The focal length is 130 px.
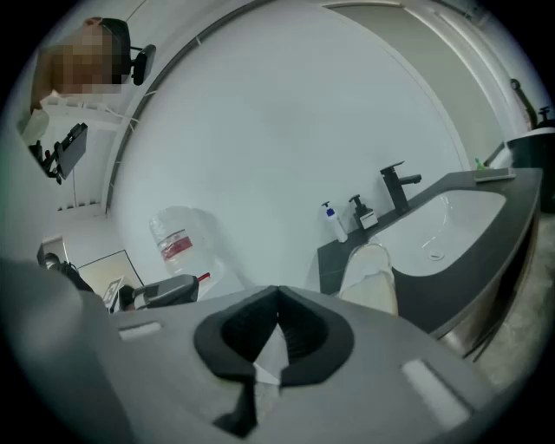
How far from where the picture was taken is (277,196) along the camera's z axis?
57.6cm

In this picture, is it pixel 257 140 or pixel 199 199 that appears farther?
pixel 199 199

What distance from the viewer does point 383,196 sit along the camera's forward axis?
0.462 m

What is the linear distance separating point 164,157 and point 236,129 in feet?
2.140

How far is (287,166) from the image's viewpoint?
53.8 centimetres

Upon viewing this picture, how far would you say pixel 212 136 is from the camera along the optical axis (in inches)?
23.45

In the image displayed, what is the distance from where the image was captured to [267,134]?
0.527 m

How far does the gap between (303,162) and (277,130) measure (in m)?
0.193

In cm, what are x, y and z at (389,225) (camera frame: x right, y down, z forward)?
(39.9, 1.7, 38.5)

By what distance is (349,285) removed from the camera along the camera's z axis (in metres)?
0.219

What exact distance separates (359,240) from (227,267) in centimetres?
69.7

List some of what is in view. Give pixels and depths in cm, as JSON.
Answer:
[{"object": "bagged footwear", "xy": [372, 276], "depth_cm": 20.0}, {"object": "black faucet", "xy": [398, 186], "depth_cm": 37.9}]

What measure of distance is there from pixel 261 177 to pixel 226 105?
47.0 cm

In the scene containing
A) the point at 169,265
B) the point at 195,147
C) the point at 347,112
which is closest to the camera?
the point at 347,112

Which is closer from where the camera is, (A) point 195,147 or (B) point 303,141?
(B) point 303,141

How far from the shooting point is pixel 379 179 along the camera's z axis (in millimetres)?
454

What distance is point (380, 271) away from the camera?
7.62 inches

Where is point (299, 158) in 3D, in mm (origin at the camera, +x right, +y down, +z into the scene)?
(90, -267, 518)
